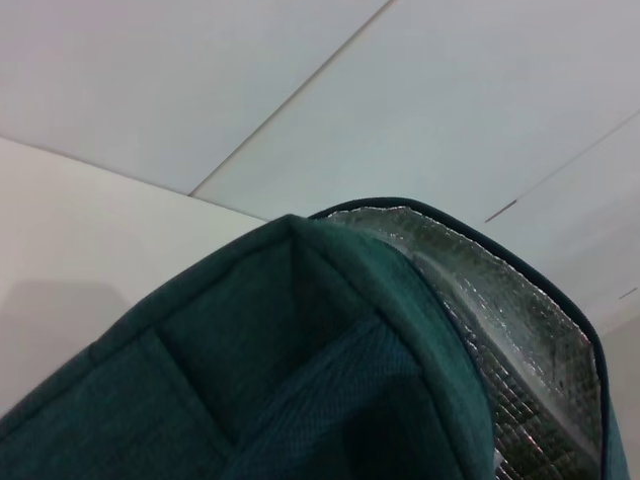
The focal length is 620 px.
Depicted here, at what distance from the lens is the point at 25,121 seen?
0.36 meters

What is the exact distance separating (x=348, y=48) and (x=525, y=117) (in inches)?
9.05

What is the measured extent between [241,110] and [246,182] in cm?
8.2

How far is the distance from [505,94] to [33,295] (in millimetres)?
392

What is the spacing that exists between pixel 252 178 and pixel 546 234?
1.641 ft

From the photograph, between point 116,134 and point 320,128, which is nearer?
point 116,134

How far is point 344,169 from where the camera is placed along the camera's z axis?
521mm

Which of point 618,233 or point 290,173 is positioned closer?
point 290,173

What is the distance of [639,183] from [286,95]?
0.58 metres

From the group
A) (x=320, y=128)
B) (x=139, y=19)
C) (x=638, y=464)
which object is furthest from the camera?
(x=638, y=464)

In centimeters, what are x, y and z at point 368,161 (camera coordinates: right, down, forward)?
(4.1, -6.7, 52.5)

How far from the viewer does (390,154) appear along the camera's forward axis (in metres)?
0.53

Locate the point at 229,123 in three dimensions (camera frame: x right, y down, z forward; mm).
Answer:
(-62, -80, 420)

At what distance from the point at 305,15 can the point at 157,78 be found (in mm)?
95

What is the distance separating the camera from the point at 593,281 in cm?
112.6

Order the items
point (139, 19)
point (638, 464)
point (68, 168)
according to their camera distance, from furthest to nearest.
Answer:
point (638, 464)
point (68, 168)
point (139, 19)

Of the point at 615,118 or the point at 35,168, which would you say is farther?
the point at 615,118

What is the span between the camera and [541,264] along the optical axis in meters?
0.93

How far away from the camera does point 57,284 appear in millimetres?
328

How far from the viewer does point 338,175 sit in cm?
52.6

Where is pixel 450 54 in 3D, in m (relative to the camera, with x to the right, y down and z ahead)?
(0.094, -0.134, 0.449)

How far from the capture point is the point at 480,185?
64.2 cm

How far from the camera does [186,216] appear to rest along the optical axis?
45.7 centimetres
